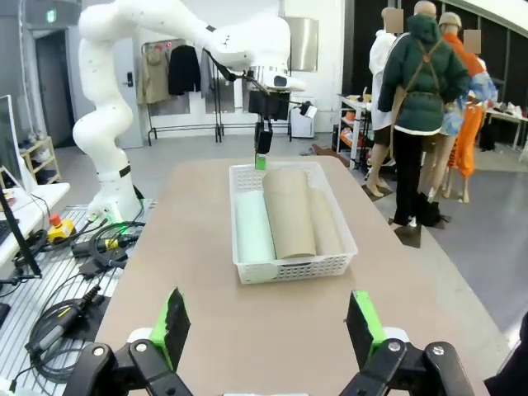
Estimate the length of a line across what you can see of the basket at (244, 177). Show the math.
Physical size ≈ 20.8 cm
Opposite edges: (232, 225), (342, 215)
Size in pixels = sqrt((342 - 232)^2 + (225 - 215)^2) = 110 px
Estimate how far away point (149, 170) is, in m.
3.053
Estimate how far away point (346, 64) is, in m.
3.675
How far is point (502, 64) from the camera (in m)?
3.634
